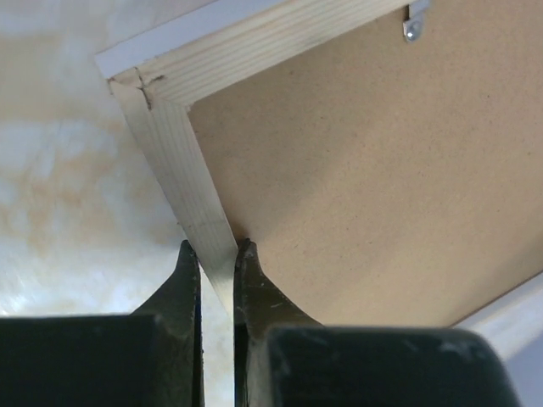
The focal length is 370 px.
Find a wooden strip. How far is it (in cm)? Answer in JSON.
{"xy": [157, 119], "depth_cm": 11.3}
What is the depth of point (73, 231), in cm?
12.6
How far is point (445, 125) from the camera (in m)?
0.158
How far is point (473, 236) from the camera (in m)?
0.223
